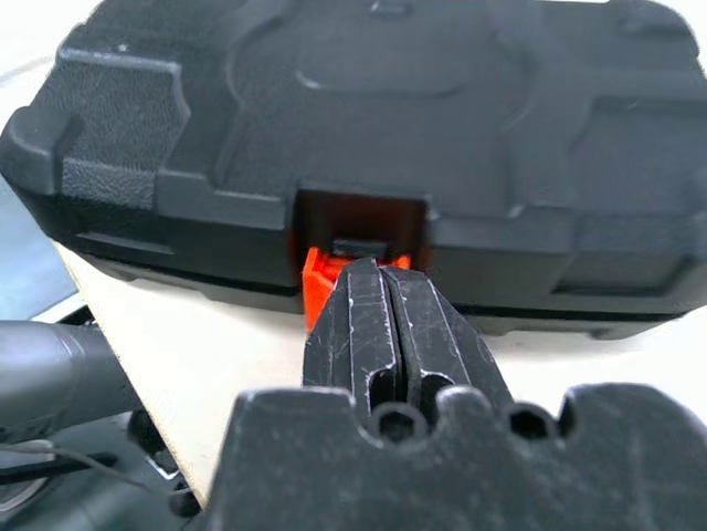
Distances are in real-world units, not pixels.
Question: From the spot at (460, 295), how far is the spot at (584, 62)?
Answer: 95 mm

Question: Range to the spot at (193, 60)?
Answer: 154 mm

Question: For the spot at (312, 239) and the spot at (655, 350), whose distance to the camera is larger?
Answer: the spot at (655, 350)

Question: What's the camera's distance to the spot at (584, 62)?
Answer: 152 mm

